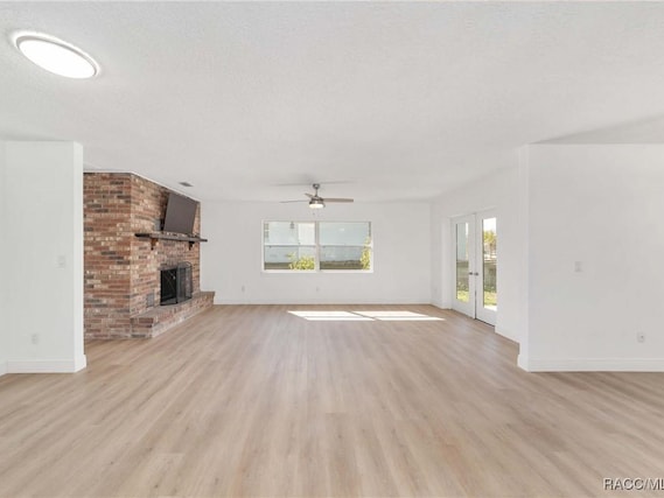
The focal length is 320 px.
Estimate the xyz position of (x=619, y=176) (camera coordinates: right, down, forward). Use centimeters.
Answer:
(327, -83, 384)

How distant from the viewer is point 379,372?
358 centimetres

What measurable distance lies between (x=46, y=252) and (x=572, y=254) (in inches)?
235

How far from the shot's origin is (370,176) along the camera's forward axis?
5.20 m

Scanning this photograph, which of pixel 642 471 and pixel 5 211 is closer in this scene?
pixel 642 471

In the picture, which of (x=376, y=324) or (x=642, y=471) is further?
(x=376, y=324)

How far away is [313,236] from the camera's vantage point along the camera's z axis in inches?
325

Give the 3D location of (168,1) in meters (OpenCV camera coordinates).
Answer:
(-0.77, -1.16, 1.46)

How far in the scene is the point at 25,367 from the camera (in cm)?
340

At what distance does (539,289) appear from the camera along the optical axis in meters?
3.79

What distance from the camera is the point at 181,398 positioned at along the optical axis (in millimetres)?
2856

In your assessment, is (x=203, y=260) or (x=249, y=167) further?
(x=203, y=260)

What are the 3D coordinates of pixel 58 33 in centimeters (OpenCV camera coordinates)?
(-145, -114, 163)

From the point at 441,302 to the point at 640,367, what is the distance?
3.86 metres

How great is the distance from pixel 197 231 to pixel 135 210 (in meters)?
2.75

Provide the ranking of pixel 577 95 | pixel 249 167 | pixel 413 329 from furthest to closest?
1. pixel 413 329
2. pixel 249 167
3. pixel 577 95

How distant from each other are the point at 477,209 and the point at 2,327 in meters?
7.02

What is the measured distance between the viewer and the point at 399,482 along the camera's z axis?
1.89 metres

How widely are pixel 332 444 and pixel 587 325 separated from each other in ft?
11.0

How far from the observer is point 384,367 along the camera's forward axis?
373 centimetres

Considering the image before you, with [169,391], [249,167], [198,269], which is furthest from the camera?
[198,269]

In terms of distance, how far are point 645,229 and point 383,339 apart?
340 centimetres

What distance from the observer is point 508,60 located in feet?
6.58
